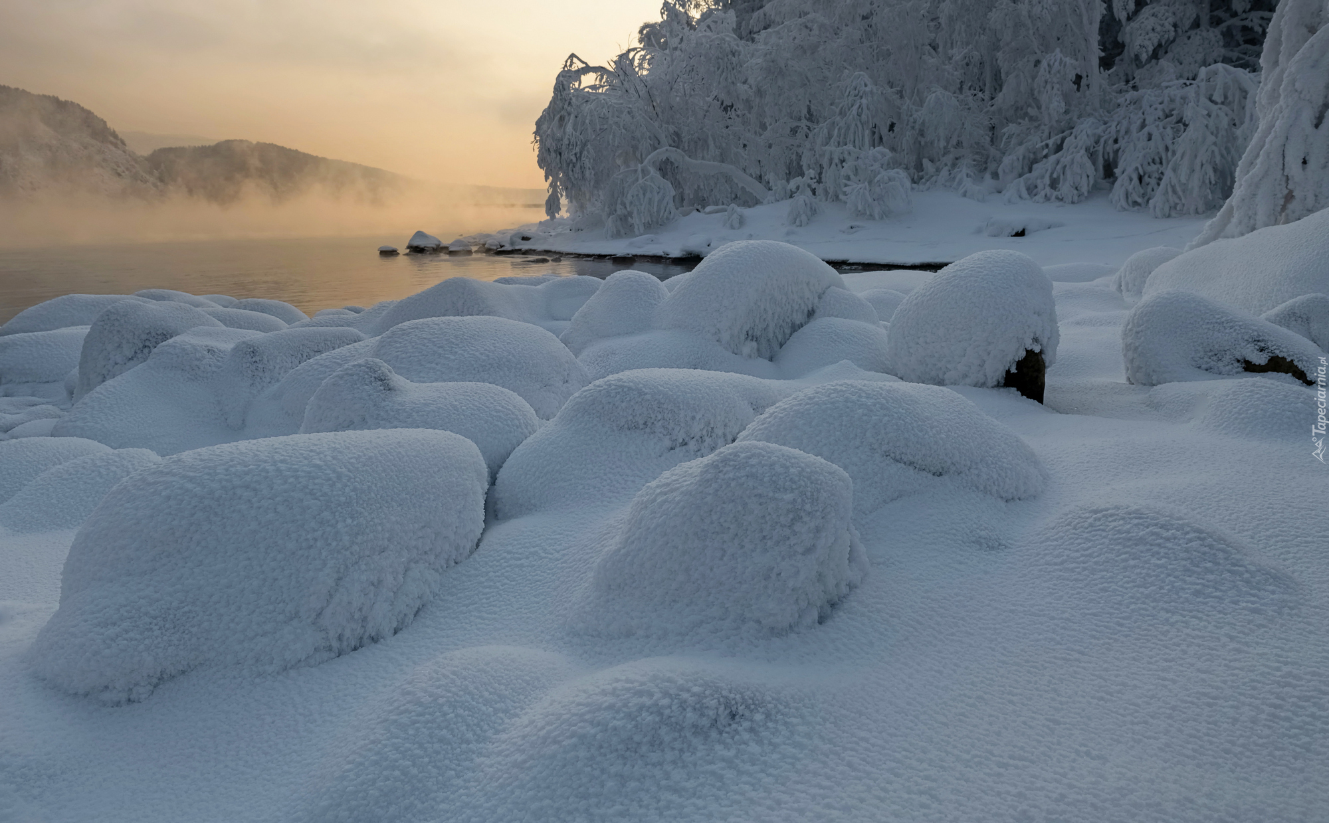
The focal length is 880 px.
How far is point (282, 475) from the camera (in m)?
2.06
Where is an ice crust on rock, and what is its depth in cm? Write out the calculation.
Pixel: (260, 556)
Endpoints: (33, 644), (484, 481)
Apparent span = √((484 − 33)² + (644 − 481)²) = 480 px
Real span ≈ 110.0 cm
Depth = focal length × real span / apparent span = 880 × 110.0 / 480 = 201.7 cm
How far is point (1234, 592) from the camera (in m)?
1.91
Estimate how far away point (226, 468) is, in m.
2.06
